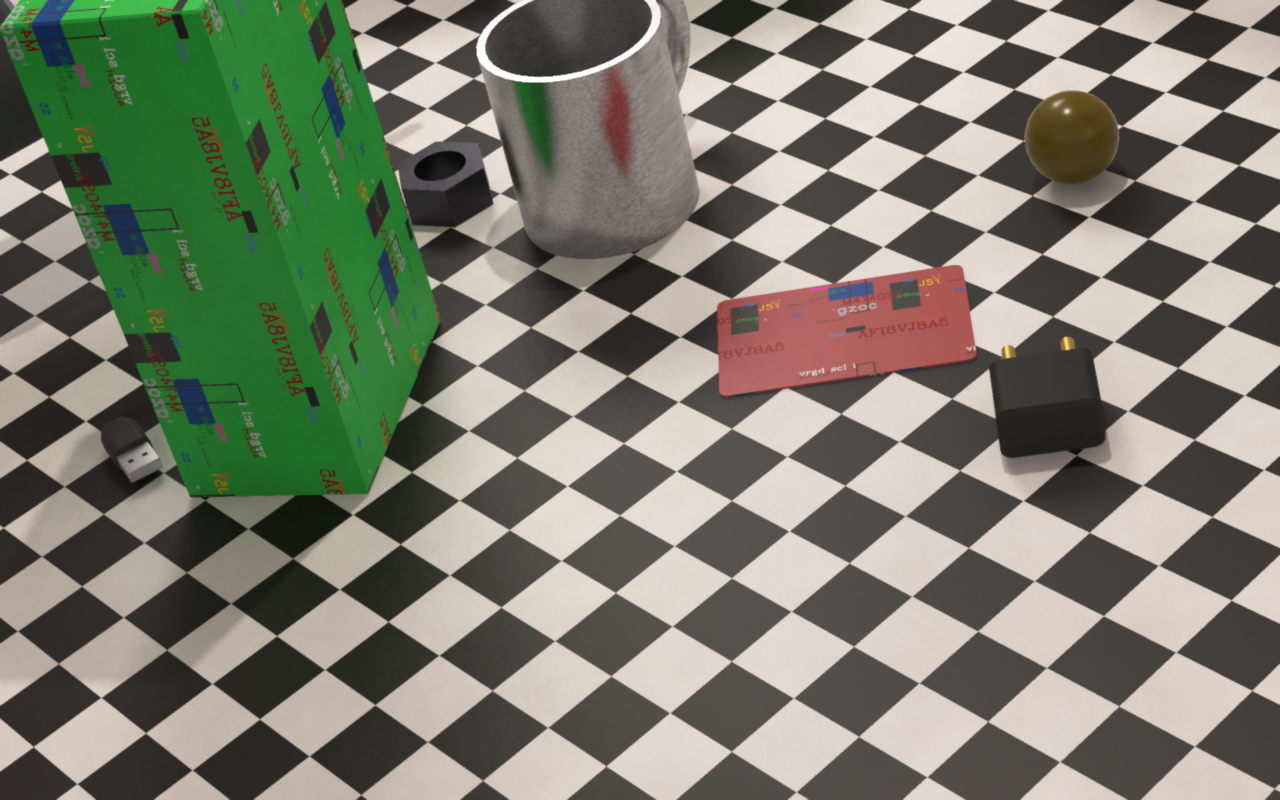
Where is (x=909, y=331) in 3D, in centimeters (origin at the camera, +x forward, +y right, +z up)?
(83.4, 9.0, 2.3)

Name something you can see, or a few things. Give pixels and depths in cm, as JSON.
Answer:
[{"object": "charger", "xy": [1047, 401], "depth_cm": 76.2}, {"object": "card", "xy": [844, 331], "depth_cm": 84.2}]

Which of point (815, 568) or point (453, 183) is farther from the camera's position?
point (453, 183)

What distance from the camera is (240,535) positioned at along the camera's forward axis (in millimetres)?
821

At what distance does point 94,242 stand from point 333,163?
8.1cm

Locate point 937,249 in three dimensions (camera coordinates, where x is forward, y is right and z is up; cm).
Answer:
(86.9, 10.4, 5.3)

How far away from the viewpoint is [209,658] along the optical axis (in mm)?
776

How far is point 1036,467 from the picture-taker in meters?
0.769

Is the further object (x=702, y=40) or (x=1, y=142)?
(x=702, y=40)

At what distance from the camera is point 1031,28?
3.188 feet

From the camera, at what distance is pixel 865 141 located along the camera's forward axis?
36.70 inches

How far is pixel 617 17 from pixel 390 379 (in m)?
0.168

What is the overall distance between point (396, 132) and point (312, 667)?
12.13 inches

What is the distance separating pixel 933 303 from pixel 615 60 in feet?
0.456

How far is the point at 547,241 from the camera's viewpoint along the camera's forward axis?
2.993ft

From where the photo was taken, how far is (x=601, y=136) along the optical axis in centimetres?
87.5

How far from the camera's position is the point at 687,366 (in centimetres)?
84.5

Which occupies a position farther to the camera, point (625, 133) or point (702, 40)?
point (702, 40)
